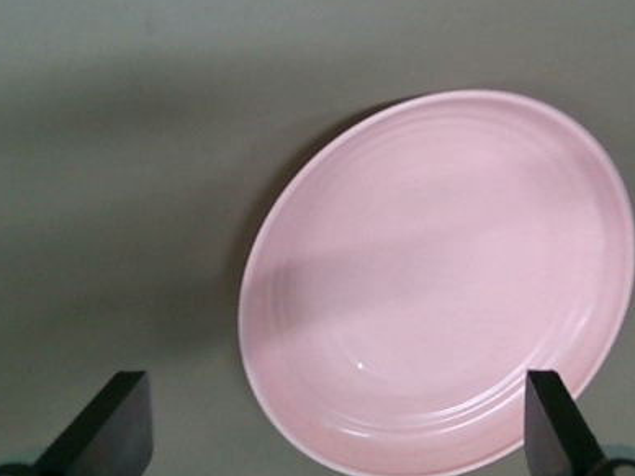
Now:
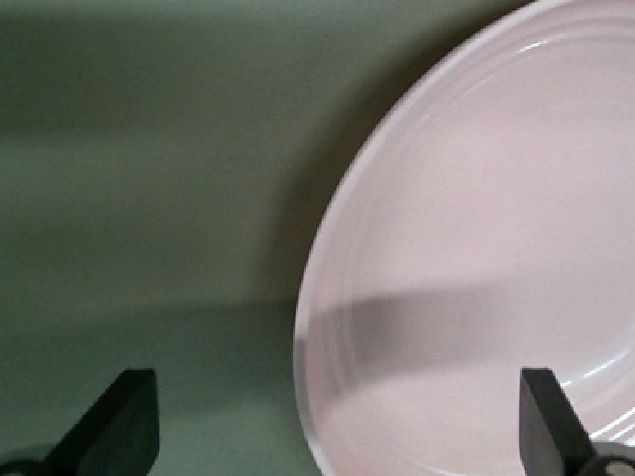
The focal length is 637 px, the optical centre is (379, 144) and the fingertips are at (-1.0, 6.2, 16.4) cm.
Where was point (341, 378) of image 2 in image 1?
[272, 329]
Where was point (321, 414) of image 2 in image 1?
[256, 353]
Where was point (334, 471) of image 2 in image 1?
[269, 404]
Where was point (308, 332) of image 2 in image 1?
[252, 288]
